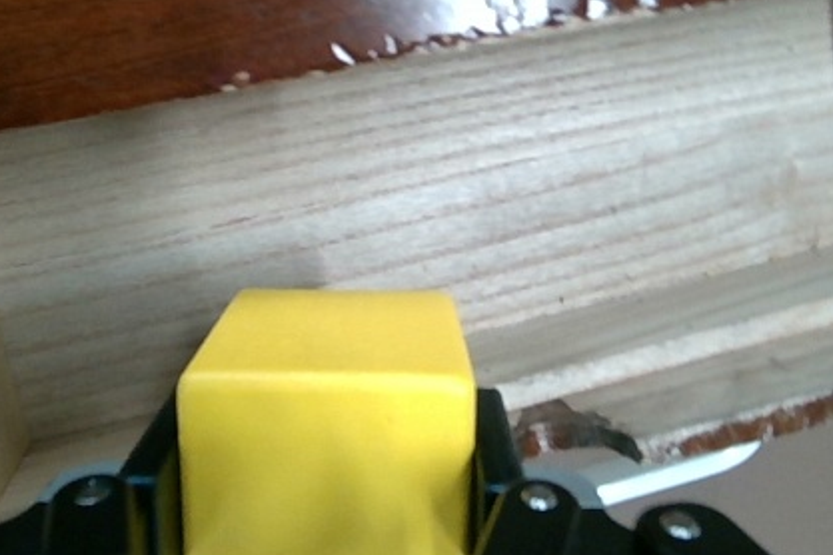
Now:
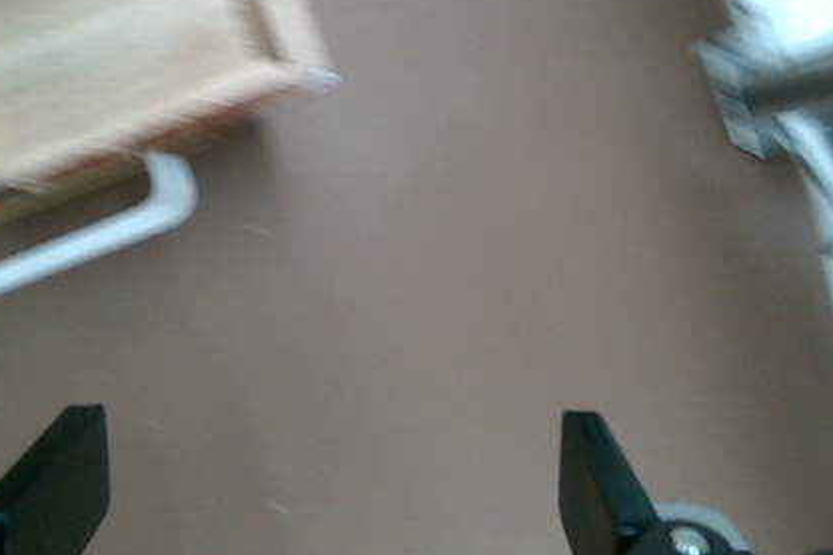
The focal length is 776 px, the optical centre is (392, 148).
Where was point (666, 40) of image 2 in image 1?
out of view
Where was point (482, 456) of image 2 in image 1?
out of view
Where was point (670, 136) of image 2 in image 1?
out of view
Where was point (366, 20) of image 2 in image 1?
hidden
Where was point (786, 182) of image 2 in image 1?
out of view
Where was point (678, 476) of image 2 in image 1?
out of view
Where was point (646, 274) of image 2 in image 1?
out of view
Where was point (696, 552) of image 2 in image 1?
on the gripper
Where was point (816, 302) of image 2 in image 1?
out of view
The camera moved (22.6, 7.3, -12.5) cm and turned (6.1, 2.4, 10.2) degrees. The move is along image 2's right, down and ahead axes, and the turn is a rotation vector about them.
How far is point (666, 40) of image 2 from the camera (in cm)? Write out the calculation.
Match in image 1: out of view, so can't triangulate
Depth ~ 59.8 cm
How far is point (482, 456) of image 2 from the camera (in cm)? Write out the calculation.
Match in image 1: out of view, so can't triangulate
Depth ~ 54.8 cm
